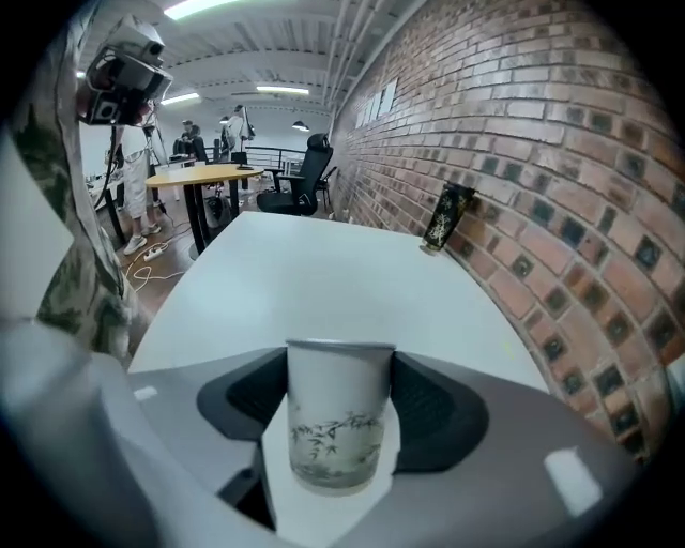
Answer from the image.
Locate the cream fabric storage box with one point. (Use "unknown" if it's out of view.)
unknown
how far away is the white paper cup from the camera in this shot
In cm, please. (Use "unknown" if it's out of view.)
5.7cm
